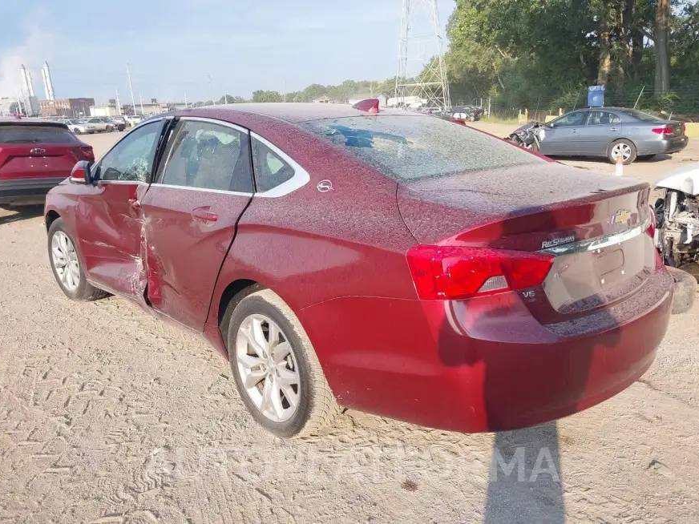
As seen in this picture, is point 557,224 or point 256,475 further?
point 256,475

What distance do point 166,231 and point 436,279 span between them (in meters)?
1.91

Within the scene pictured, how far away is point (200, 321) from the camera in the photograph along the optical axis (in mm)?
3287

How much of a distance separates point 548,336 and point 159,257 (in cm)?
234

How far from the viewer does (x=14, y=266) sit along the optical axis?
6496 millimetres

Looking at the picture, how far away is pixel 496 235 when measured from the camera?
2.10 metres

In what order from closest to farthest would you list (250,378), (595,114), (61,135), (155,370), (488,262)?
(488,262), (250,378), (155,370), (61,135), (595,114)

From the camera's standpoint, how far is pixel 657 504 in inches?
92.1

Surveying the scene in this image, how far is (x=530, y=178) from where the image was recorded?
9.00 ft

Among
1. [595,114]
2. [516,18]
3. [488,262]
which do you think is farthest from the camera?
[516,18]

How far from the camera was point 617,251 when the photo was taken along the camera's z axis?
8.24ft

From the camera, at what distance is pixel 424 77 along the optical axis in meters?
54.3

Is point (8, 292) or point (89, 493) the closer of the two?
point (89, 493)

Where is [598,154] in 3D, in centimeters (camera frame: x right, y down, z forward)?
(619, -268, 1455)

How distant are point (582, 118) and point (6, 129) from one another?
12.8 meters

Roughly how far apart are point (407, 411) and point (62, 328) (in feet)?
10.7

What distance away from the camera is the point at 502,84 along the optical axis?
175ft

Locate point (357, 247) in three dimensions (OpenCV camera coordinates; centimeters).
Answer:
(3, -6, 231)

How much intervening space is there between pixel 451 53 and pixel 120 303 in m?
71.6

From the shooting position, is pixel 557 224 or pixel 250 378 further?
pixel 250 378

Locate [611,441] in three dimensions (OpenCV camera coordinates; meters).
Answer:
(1.25, 0.85, 2.79)

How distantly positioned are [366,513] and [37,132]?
28.0ft

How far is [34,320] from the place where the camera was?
15.5ft
